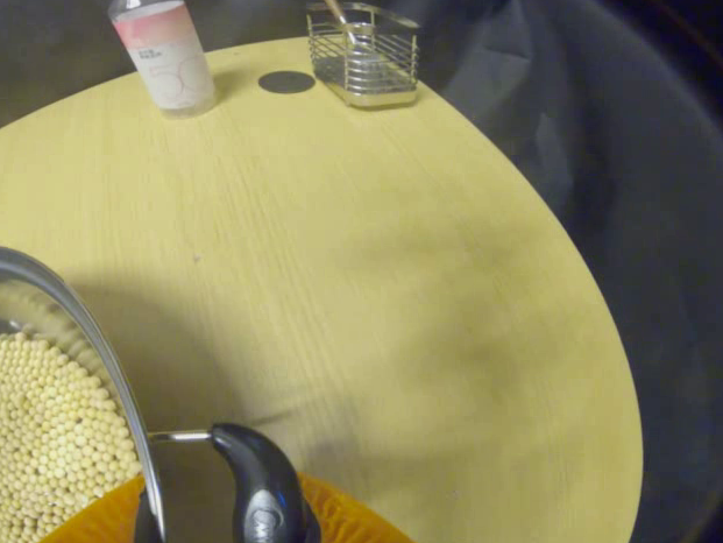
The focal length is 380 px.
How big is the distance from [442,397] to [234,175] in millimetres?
224

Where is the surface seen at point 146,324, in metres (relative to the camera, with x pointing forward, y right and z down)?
(0.191, -0.126, 0.034)

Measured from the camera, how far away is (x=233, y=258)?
22.4cm

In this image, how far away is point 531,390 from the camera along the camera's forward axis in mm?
208

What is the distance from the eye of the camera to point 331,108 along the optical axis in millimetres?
327

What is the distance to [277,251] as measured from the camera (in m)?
0.231

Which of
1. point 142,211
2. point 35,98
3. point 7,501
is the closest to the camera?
point 7,501

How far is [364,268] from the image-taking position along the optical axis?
23.3cm

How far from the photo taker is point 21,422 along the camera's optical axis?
12.6cm

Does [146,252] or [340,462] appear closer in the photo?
[340,462]

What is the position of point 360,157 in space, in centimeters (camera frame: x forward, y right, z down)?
(29.0, 0.5, -10.2)

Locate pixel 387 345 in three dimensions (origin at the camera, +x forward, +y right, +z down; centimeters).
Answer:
(20.8, 1.6, 4.6)

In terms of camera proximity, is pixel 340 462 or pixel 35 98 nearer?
pixel 340 462

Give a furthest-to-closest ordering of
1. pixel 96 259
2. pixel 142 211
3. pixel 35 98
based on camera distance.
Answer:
1. pixel 35 98
2. pixel 142 211
3. pixel 96 259

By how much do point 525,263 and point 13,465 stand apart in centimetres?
36.5

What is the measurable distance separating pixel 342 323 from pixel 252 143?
188mm

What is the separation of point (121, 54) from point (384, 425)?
530 millimetres

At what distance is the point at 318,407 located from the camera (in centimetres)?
18.3

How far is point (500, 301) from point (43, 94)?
1.863 ft

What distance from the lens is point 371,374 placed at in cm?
19.7

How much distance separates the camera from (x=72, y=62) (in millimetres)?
298

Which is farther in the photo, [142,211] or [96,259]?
[142,211]

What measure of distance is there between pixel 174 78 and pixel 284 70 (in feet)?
0.484
